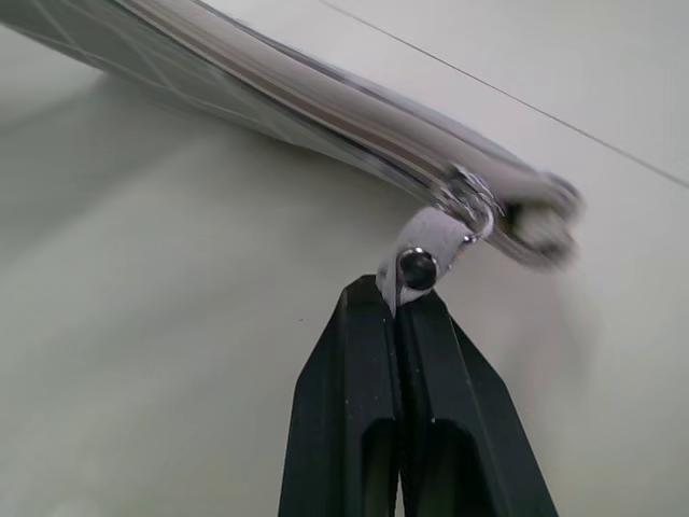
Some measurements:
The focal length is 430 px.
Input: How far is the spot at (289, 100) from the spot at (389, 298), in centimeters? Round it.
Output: Best guess: 5 centimeters.
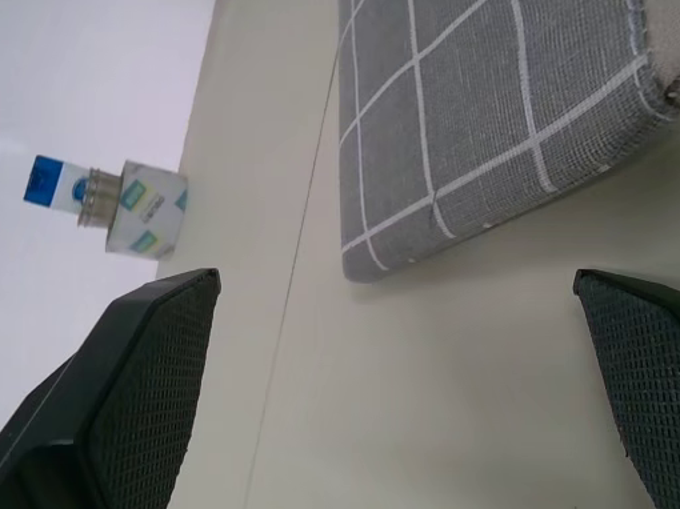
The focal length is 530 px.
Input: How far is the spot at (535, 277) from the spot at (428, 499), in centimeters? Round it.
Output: Best guess: 6 centimeters.
